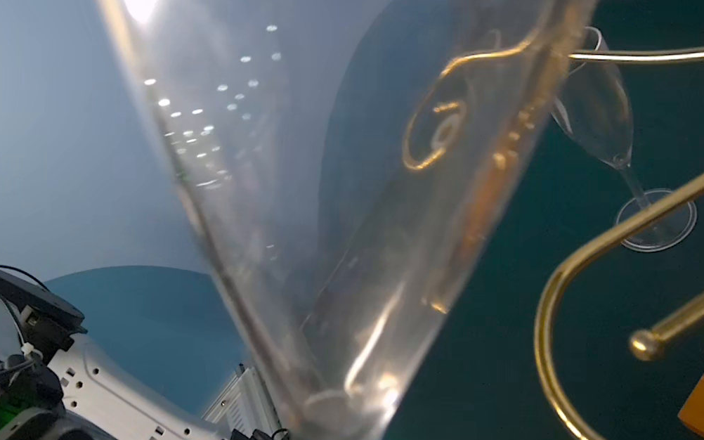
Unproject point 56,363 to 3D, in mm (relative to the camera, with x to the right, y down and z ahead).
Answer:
(-287, 130, 436)

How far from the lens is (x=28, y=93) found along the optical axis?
1.930 feet

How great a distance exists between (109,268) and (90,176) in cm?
13.5

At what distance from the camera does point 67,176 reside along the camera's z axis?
63.5cm

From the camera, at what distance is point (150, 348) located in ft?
2.50

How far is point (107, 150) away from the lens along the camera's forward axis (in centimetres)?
64.6

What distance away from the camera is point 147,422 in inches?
18.11

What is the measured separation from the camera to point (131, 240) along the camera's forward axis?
697 mm

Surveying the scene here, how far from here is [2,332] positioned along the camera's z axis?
0.34 m

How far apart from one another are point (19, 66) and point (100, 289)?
31.1 cm

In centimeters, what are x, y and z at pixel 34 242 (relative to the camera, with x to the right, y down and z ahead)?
(-45.5, 2.9, 64.3)

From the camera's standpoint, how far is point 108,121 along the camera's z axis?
63.7cm

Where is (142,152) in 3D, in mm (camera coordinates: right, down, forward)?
(-306, -92, 666)

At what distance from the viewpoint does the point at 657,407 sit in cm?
39.7
